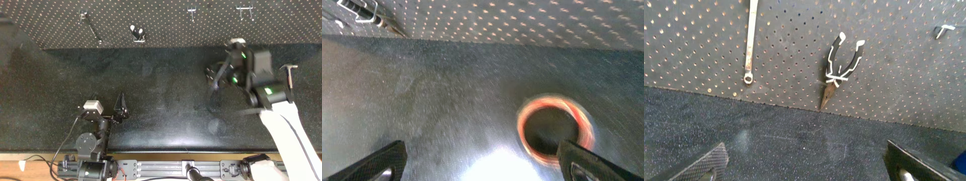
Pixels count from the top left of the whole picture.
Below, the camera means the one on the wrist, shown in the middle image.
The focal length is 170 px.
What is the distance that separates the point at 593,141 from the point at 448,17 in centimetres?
28.9

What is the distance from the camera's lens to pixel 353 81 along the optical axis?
435 millimetres

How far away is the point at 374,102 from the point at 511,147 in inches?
13.03

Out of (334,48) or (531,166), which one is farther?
(334,48)

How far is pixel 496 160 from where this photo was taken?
10.15 inches

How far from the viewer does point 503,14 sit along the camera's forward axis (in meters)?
0.239

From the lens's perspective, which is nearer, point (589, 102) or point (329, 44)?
point (589, 102)

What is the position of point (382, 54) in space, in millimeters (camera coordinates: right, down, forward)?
(-260, -99, 425)

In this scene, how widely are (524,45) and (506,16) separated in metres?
0.074

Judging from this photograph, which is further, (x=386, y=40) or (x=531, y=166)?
(x=386, y=40)

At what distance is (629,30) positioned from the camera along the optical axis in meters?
0.207

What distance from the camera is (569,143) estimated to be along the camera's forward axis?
0.089 m

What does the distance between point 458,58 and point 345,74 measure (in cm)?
35.4

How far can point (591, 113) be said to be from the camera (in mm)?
231

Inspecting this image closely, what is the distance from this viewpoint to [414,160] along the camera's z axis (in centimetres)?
30.7

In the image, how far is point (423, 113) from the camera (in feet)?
1.079

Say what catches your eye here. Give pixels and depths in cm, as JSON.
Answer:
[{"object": "tape roll", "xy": [553, 130], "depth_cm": 24.0}]

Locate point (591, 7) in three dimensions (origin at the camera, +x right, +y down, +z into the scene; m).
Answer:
(0.128, -0.099, 0.192)
